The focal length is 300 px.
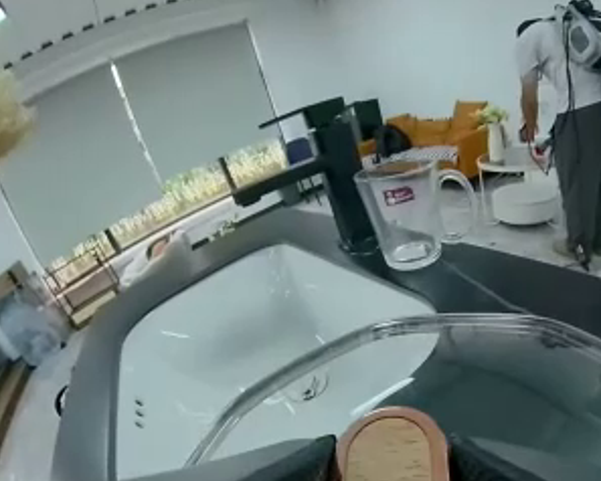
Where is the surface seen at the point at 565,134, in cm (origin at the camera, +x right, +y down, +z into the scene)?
(103.8, -49.6, 94.3)

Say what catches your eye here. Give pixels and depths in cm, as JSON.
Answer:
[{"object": "person", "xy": [577, 128], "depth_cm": 88.7}]

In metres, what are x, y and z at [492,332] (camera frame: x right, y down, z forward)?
(0.133, 0.063, 0.178)

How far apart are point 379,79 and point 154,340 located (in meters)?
4.051

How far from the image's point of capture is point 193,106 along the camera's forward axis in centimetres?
387.3

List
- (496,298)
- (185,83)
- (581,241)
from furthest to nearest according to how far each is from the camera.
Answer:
1. (185,83)
2. (581,241)
3. (496,298)

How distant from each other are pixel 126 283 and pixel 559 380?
12.063 ft

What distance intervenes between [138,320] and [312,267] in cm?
29.6

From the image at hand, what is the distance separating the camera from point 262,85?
4.094 metres

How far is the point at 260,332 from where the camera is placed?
0.524 m

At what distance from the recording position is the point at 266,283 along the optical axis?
553 mm

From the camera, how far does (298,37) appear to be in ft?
13.135

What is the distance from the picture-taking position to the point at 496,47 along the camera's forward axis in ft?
7.344

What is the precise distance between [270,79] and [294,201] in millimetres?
1640

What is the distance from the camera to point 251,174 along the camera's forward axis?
433.5 cm

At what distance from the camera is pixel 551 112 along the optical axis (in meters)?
1.783

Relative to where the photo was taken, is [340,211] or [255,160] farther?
[255,160]

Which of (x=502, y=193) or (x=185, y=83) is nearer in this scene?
(x=502, y=193)
